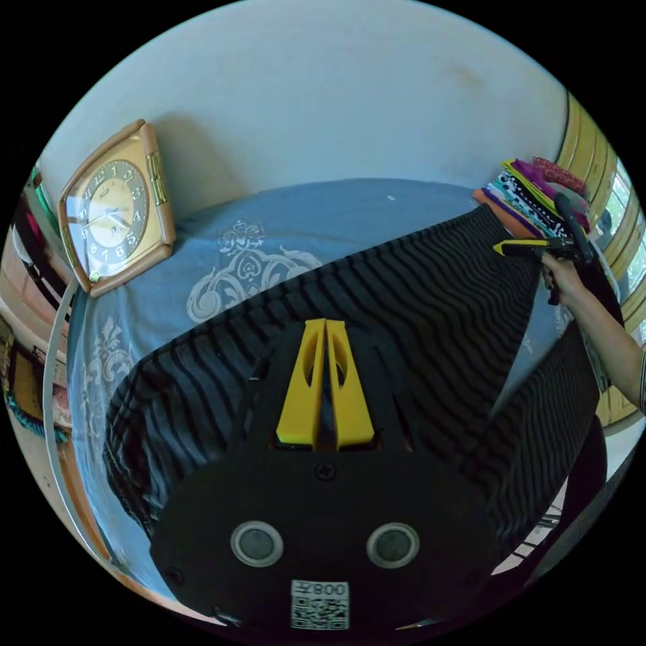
### 40 centimetres — is pixel (196, 402) closer than that to the camera?
Yes.

### Who's farther from the camera here, pixel (156, 321) or pixel (392, 221)?
Pixel (392, 221).

### Let me know how far beyond pixel (200, 406) pixel (271, 190) sits along the viewing direction. Roughly is fine. Write numbers in words.
Twenty-seven centimetres.

### how far between pixel (238, 381) and pixel (156, 321)
Roughly is fine. Write numbers in words.
Twenty-five centimetres.

### Report the depth value at pixel (339, 190). Roughly is fine. Write numbers in words.
Forty-seven centimetres.

### How far is pixel (238, 381) from where the picture was taken? Roughly is fine. Write numbers in words.
Twenty-three centimetres.

### How far would I have to move to get from pixel (200, 406) to pixel (339, 190) in a straight line? Roughly is fine. Write numbers in words.
Sixty-one centimetres.

